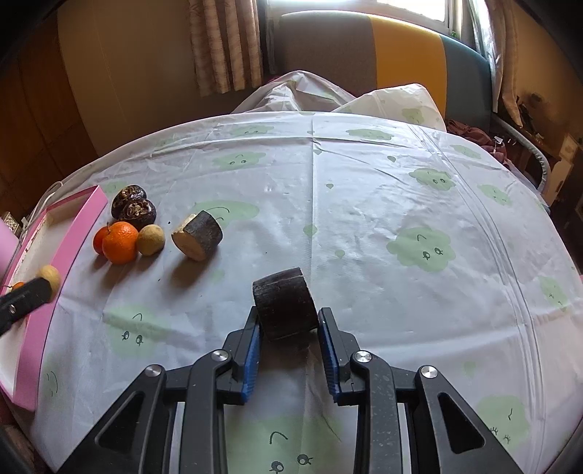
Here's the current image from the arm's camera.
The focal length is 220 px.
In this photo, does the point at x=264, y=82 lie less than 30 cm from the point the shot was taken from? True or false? false
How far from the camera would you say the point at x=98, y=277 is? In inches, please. ~6.2 in
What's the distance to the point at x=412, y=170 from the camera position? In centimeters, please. ~22.3 cm
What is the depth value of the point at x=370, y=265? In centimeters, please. ~15.0 cm
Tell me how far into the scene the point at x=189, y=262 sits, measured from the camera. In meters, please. ~0.163 m
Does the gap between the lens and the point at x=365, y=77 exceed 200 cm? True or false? false
